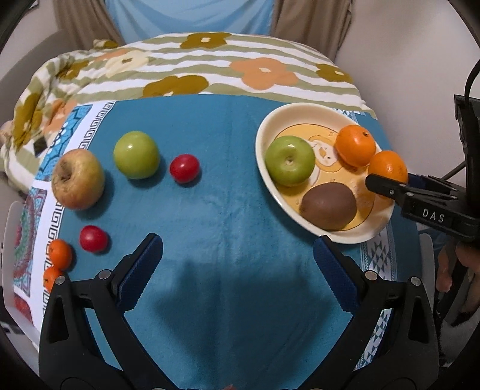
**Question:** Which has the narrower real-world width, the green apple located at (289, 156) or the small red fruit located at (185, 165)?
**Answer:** small red fruit

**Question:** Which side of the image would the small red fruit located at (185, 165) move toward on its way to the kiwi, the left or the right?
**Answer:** right

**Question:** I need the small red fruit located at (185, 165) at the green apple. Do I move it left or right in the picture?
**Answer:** right

